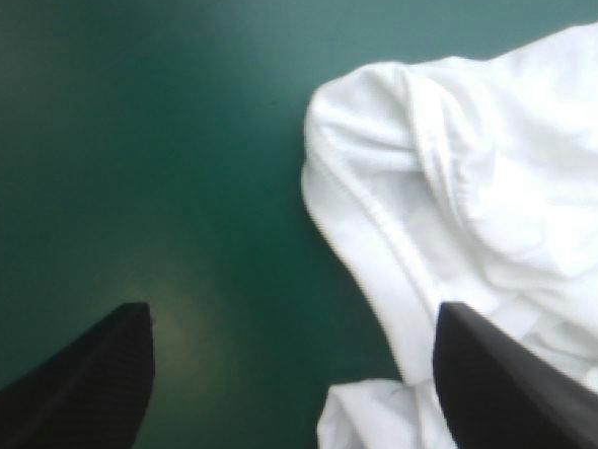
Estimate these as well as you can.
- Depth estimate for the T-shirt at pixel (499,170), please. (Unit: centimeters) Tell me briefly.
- Approximately 19.4 cm.
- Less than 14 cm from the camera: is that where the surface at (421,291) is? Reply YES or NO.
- NO
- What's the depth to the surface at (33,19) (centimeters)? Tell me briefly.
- 20.6 cm.
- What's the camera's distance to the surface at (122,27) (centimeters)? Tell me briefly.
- Approximately 20.3 cm.
